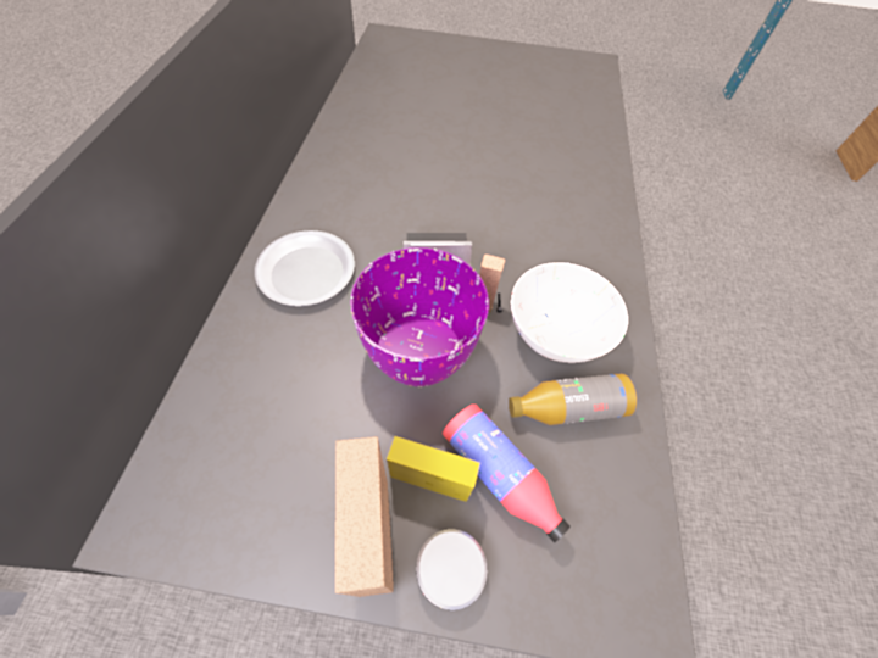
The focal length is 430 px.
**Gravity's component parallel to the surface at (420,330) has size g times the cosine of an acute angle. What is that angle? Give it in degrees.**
90

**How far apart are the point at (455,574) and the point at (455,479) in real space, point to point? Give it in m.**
0.110

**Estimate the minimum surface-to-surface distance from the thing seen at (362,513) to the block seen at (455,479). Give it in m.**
0.008

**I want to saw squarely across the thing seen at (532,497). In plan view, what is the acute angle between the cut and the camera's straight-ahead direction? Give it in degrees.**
50

